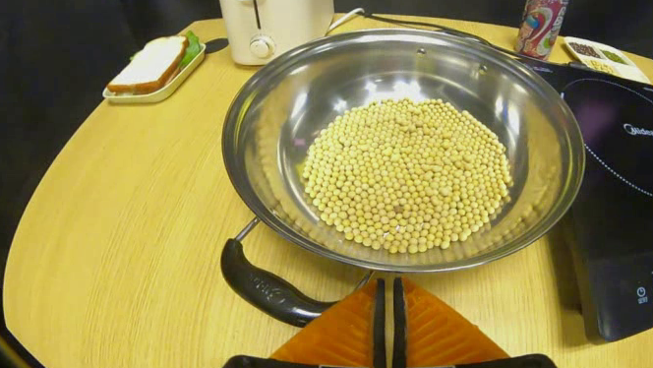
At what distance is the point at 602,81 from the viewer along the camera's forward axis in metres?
0.227

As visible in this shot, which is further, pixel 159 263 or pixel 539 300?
pixel 159 263

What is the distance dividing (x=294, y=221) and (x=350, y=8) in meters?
0.569

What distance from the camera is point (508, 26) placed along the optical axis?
518 mm

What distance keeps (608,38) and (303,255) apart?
0.847m

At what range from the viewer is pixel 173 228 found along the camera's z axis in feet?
0.775

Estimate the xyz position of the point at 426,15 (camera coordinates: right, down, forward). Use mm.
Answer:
(192, -399, 543)

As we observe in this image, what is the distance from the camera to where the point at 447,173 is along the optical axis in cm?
22.3

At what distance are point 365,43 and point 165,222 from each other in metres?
0.250

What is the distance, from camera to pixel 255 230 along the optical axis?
22.8cm

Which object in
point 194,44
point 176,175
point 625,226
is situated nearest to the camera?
point 625,226

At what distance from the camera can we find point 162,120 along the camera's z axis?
0.332 meters

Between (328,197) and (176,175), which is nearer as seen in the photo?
(328,197)

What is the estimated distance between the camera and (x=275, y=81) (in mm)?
248

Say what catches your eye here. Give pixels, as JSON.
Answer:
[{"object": "curved black handle", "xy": [267, 287]}, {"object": "wood-grain bench", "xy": [115, 235]}]

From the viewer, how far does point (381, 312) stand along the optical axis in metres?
0.120

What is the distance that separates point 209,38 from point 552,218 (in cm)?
55.6

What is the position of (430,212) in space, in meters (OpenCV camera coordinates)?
(0.070, 0.023, 0.206)
